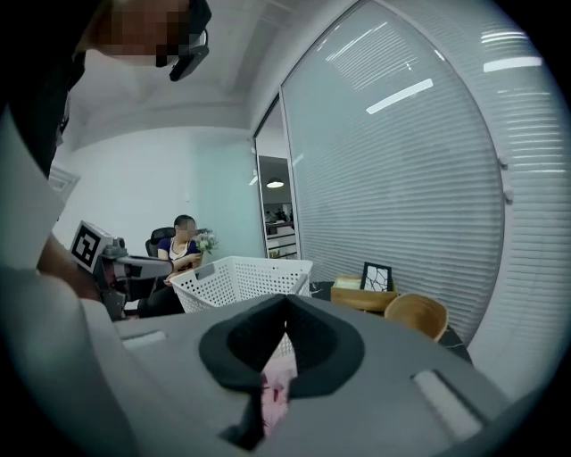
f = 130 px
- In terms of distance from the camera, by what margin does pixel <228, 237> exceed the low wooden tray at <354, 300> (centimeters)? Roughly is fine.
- 131 cm
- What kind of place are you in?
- An office-like room with glass partitions
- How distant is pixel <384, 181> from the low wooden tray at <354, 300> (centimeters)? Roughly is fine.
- 49 cm
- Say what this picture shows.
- A wide-angle view of a gripper with a pinkish piece of fabric, facing a white basket and wooden containers in a room with people nearby.
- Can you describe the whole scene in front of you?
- My dark gripper is over a grey surface, with a piece of pinkish fabric between its jaws. Ahead are a white perforated basket, some wooden containers and a small black-framed picture. A person sits in the background and another leans in at the left, in a room with glass partitions and blinds.
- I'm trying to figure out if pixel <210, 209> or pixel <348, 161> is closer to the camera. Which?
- pixel <348, 161>
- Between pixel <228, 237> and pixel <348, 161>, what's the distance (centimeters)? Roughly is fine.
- 162 cm
